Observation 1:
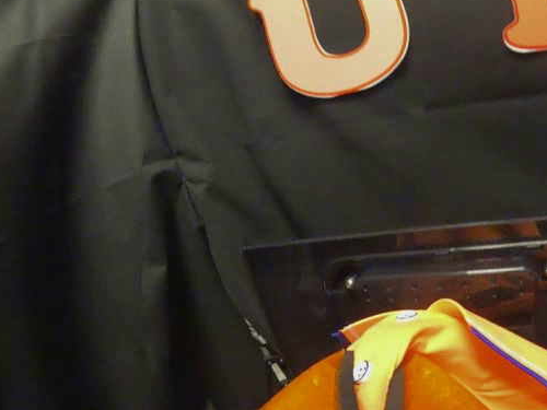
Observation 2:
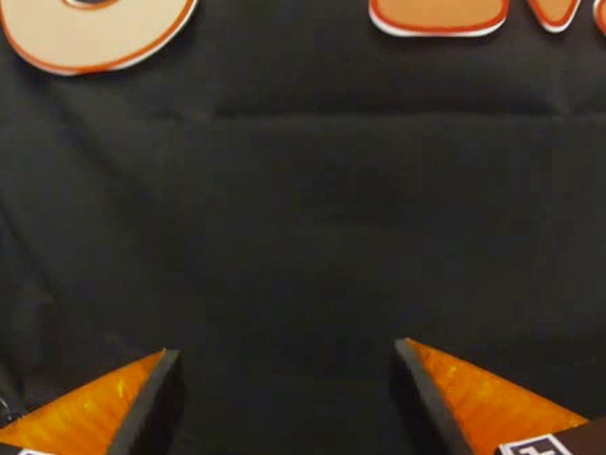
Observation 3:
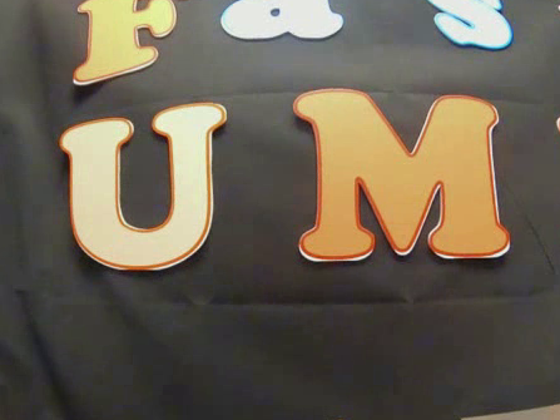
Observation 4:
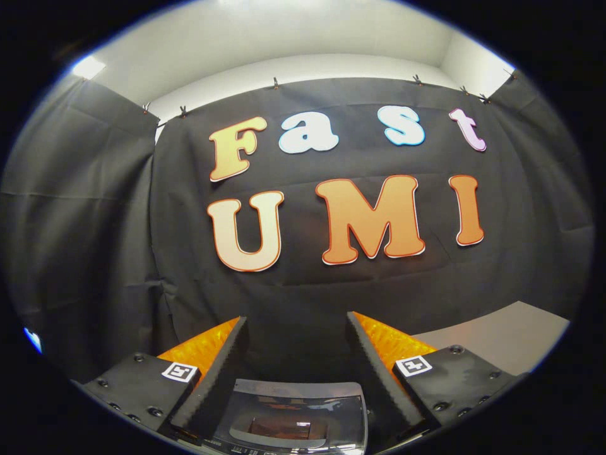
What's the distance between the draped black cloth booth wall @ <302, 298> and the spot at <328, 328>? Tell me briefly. The distance is about 0.157 m.
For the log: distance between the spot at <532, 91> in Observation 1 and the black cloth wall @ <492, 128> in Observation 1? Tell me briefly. Looks like 0.089 m.
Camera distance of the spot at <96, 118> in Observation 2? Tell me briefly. The spot at <96, 118> in Observation 2 sits about 0.398 m away.
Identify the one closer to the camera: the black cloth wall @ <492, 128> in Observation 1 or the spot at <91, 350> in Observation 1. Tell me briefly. The black cloth wall @ <492, 128> in Observation 1 is closer to the camera.
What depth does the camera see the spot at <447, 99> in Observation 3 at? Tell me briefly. Maybe 0.702 m.
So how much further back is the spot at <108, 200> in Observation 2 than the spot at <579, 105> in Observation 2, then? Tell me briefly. Estimated 0.121 m.
